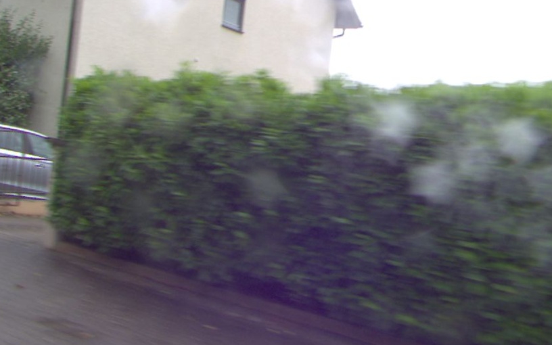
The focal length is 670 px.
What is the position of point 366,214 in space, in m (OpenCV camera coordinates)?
(0.72, 0.32, 5.20)

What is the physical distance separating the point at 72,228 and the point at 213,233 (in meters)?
2.06

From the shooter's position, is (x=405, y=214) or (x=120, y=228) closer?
(x=405, y=214)

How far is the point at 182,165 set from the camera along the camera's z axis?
6.41 meters

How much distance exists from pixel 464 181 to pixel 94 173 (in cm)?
401

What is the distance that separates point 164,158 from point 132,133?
2.13 feet

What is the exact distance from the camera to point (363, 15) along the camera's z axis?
525 cm

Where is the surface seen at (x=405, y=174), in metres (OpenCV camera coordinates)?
(1.00, 0.02, 5.09)

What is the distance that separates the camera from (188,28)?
62.0 ft

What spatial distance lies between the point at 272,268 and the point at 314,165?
933 mm

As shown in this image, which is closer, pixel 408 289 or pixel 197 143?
pixel 408 289

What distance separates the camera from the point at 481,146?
4815mm

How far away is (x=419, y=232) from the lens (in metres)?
5.00

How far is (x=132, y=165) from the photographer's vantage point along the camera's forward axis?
6775mm

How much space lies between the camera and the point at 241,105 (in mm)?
6240

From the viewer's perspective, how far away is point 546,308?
4.43m

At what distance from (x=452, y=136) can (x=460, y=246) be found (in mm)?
809

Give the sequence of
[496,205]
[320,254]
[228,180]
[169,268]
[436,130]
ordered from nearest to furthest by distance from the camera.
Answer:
[496,205], [436,130], [320,254], [228,180], [169,268]

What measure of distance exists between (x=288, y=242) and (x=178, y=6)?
45.7 feet

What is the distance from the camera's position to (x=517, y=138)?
463 cm

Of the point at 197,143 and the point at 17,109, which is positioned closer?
the point at 197,143

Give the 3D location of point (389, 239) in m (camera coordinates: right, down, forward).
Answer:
(0.88, 0.50, 5.10)

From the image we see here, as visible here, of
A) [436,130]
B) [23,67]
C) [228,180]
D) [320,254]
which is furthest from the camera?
[23,67]
